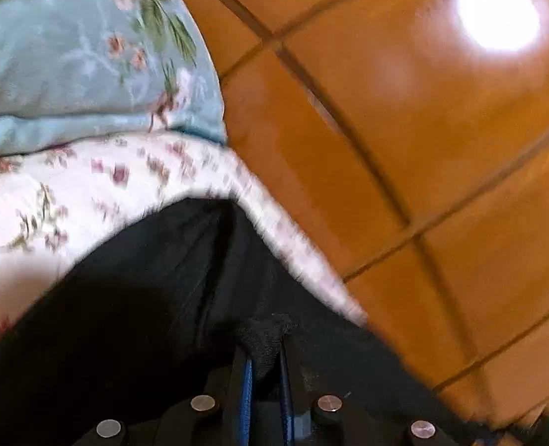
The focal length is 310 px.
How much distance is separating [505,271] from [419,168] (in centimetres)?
28.1

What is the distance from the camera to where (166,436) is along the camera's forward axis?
56mm

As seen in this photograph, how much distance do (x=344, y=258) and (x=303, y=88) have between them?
0.286 meters

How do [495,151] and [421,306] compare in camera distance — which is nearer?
[495,151]

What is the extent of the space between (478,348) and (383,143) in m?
0.489

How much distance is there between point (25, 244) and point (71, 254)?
24 mm

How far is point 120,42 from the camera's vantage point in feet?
0.593

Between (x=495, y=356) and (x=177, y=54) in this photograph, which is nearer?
(x=177, y=54)

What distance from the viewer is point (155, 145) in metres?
0.243

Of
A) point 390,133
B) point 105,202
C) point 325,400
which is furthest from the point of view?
point 390,133

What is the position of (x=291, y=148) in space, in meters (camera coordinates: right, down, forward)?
(0.026, -0.116, 0.467)

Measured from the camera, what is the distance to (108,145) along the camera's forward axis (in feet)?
0.632

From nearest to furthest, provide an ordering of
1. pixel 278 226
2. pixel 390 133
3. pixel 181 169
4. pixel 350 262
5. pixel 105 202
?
pixel 105 202 → pixel 181 169 → pixel 278 226 → pixel 390 133 → pixel 350 262

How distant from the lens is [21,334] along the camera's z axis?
0.071 m

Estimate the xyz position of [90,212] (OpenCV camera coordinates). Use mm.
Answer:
(-94, -8, 138)

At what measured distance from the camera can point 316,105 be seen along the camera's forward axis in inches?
17.38

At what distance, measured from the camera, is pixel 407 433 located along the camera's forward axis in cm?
5.9

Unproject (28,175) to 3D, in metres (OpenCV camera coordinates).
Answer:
(-0.123, -0.029, 0.117)

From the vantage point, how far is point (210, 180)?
0.294 m

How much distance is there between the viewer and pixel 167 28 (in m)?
0.248

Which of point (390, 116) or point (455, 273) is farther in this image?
point (455, 273)

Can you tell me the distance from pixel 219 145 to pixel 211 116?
0.043 metres

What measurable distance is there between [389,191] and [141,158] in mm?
381
